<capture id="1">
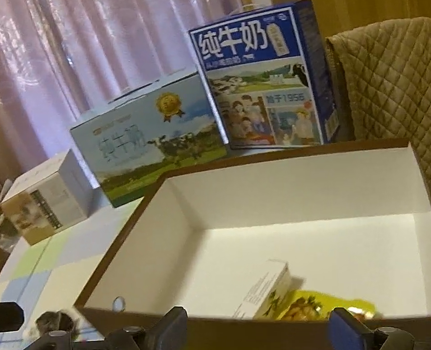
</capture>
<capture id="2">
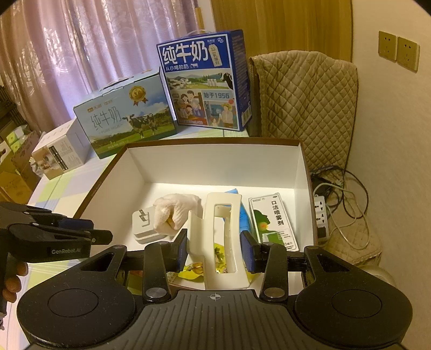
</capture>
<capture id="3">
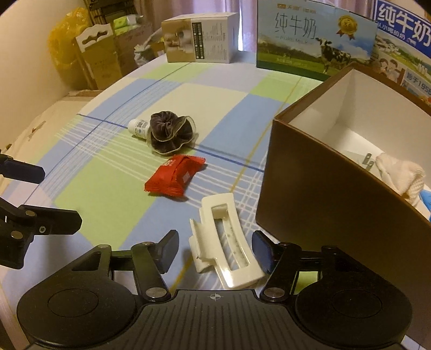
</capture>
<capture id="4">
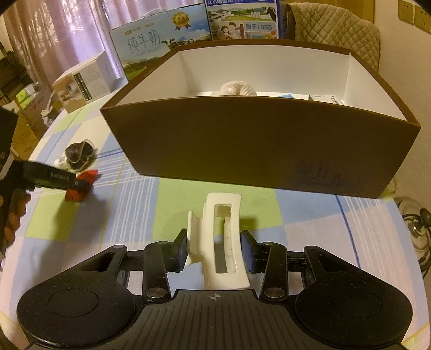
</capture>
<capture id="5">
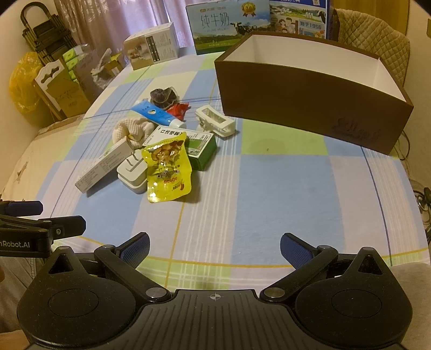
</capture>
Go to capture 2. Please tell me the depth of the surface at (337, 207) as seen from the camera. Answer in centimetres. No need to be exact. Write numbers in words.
Sixty-nine centimetres

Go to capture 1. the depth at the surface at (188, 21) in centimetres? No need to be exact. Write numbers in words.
One hundred forty-one centimetres

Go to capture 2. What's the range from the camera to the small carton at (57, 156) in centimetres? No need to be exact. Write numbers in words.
Fifty-three centimetres

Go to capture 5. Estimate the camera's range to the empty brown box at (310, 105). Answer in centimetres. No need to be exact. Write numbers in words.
Twenty-eight centimetres

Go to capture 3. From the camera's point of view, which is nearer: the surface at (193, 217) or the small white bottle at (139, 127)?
The surface at (193, 217)

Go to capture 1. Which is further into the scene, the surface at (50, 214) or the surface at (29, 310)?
The surface at (50, 214)

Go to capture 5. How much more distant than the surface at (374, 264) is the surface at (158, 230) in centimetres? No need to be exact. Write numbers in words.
Twenty-one centimetres

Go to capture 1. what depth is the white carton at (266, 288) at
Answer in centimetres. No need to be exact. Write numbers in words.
Thirty-four centimetres

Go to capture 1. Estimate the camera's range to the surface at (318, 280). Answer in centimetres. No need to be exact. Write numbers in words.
Thirty-seven centimetres

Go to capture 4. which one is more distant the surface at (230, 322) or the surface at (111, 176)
The surface at (111, 176)

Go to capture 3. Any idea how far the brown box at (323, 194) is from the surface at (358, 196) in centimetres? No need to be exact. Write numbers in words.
Two centimetres

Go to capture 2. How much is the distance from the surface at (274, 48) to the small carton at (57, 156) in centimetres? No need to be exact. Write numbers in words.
Eighty centimetres

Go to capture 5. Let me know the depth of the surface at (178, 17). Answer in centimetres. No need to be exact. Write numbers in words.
One hundred fourteen centimetres

